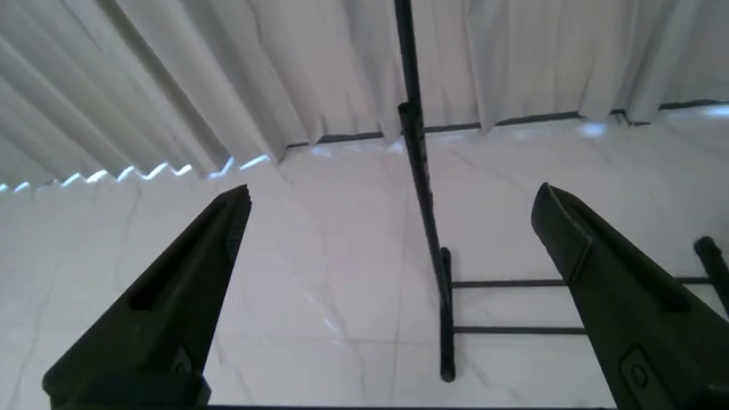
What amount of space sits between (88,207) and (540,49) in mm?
2049

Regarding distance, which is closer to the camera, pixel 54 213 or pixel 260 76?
pixel 260 76

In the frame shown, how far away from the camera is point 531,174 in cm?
130.4

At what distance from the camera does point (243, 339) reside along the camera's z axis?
1180 mm

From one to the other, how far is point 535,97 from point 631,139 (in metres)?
0.357

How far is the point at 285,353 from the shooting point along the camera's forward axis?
112.0 centimetres

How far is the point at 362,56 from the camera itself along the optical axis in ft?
4.191

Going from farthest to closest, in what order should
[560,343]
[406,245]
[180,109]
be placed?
[180,109] → [406,245] → [560,343]

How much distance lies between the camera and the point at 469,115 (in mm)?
1469

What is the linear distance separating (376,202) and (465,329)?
1.846 ft

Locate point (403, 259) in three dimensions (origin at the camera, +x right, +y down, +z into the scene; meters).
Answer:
(0.139, 0.170, 1.220)

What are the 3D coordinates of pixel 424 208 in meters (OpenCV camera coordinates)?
(0.121, 0.003, 0.715)

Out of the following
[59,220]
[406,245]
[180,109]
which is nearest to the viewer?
[406,245]

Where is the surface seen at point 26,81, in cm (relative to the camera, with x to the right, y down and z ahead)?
(-133.1, -50.4, 145.1)

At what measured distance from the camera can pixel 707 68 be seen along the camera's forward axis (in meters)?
1.191

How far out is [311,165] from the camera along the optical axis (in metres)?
1.587

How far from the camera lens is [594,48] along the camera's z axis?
3.964 ft

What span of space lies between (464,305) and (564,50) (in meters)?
0.912

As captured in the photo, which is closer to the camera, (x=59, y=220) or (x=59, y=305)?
(x=59, y=305)

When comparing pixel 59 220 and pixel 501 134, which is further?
pixel 59 220

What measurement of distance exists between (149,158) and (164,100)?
0.468 m

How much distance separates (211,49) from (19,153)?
1255mm

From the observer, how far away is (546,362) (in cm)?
93.8
